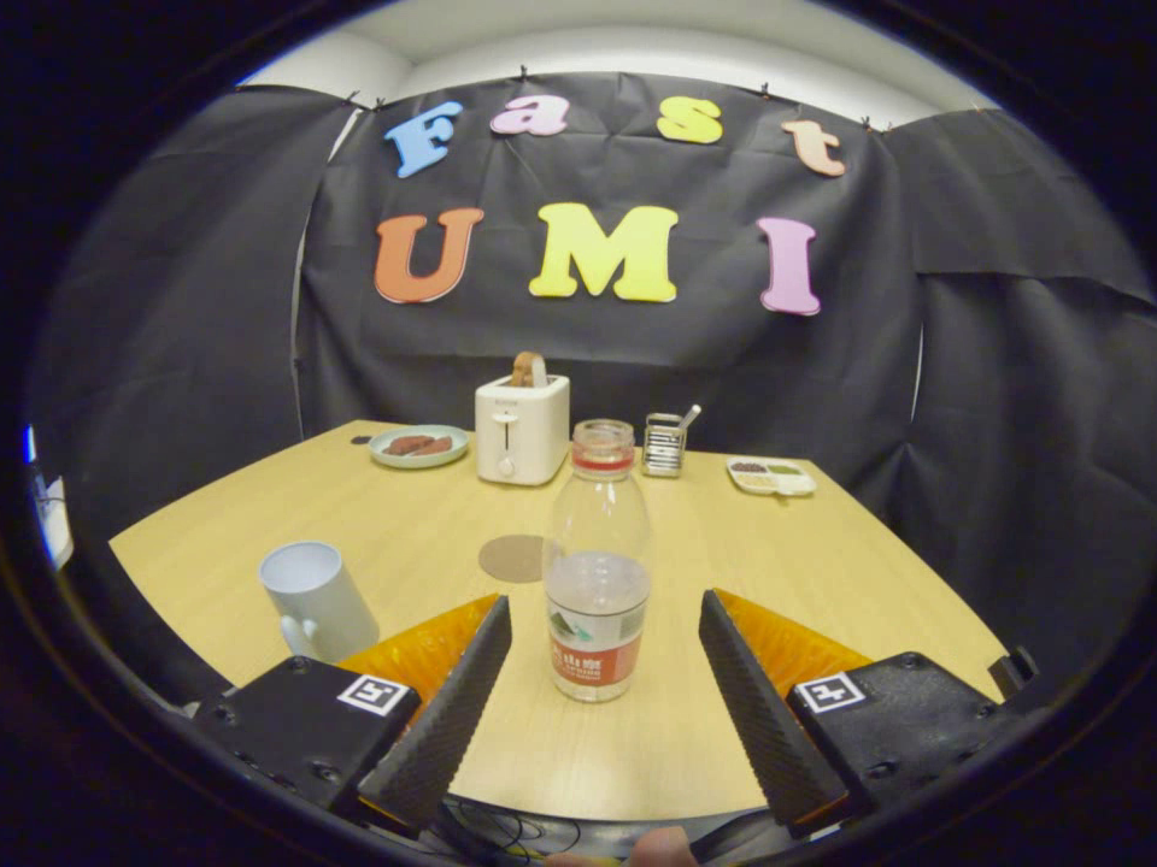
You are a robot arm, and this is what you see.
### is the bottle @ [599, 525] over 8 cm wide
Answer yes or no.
no

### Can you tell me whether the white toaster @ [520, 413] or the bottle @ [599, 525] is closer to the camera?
the bottle

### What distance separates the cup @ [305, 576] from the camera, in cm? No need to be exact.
23 cm

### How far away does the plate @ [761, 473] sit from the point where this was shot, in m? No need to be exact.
0.69 m

